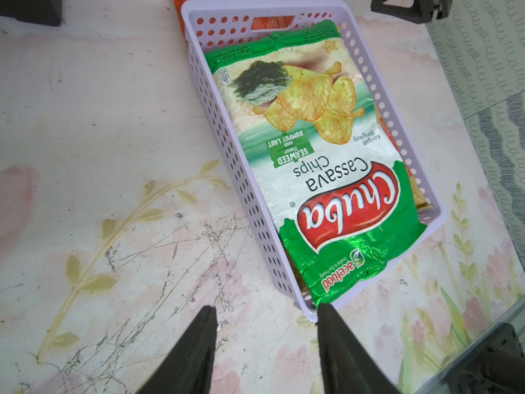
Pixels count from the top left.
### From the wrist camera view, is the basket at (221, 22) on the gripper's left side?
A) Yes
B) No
A) Yes

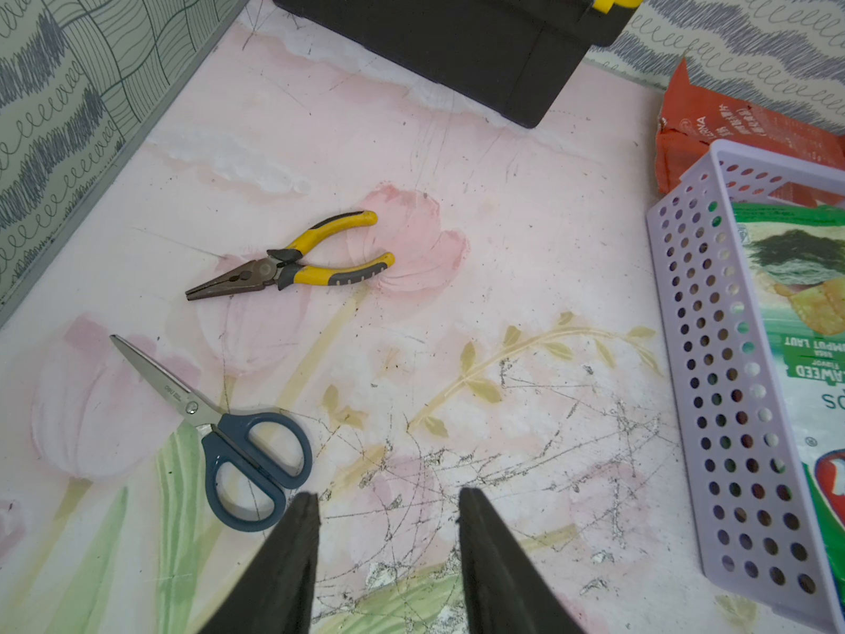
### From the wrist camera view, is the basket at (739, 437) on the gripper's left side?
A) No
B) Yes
A) No

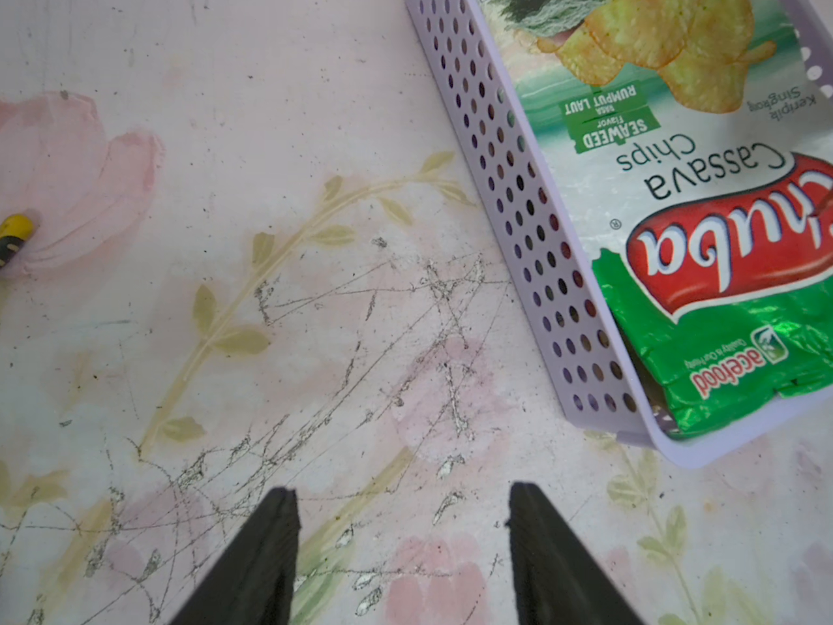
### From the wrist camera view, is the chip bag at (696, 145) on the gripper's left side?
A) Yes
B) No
B) No

